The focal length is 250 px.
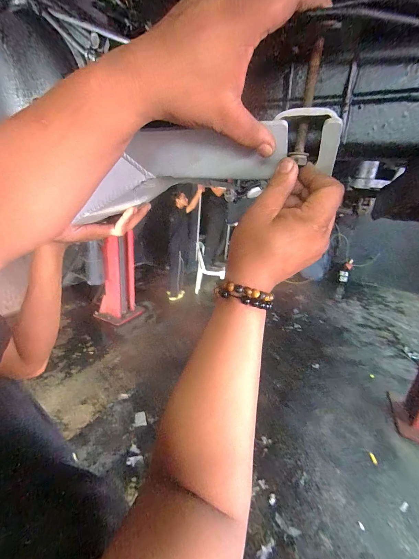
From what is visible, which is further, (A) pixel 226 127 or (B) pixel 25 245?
(B) pixel 25 245

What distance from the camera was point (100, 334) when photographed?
242.3 cm

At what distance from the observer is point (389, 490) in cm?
140.0

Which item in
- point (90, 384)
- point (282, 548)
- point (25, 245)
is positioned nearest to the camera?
point (25, 245)

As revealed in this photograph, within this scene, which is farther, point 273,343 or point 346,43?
point 273,343

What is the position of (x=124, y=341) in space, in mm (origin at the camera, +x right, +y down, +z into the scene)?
(-831, 605, 2416)

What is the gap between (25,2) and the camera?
310mm

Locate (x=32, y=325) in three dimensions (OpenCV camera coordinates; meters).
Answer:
(-0.318, 0.083, 0.443)

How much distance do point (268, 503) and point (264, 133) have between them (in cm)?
172.5

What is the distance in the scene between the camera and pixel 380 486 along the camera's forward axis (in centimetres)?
141.4

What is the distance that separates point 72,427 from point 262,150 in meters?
1.911

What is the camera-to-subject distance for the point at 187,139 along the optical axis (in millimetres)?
265

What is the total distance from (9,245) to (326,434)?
6.776ft

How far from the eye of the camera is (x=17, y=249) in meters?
0.264

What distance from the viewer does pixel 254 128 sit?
0.222 meters

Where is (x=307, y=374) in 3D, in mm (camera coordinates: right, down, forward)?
(877, 853, 2202)

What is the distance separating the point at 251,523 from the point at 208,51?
172.3 cm

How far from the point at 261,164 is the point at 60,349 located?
2.495m

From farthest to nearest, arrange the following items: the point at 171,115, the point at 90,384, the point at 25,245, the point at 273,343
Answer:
the point at 273,343, the point at 90,384, the point at 25,245, the point at 171,115

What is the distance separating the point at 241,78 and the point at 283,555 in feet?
5.622

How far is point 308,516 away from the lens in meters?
1.259

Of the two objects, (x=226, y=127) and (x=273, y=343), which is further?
(x=273, y=343)

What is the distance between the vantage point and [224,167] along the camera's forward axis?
0.285 metres
